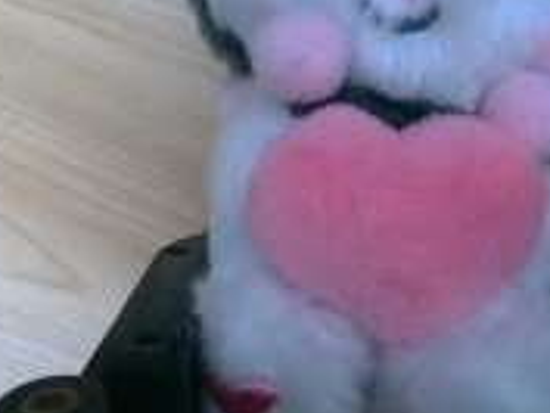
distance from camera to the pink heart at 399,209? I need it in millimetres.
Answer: 57
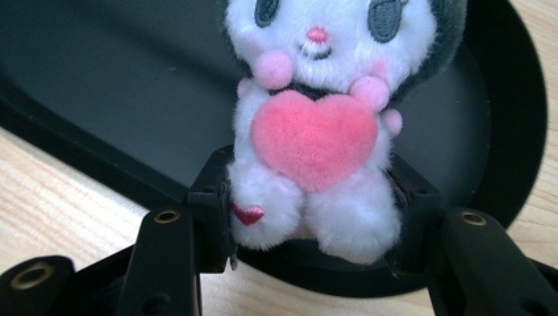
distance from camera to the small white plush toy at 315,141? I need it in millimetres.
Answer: 56
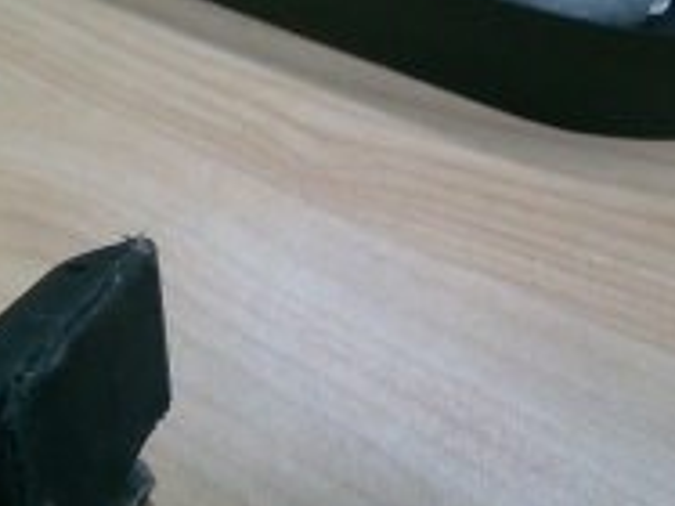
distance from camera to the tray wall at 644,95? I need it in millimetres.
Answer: 169
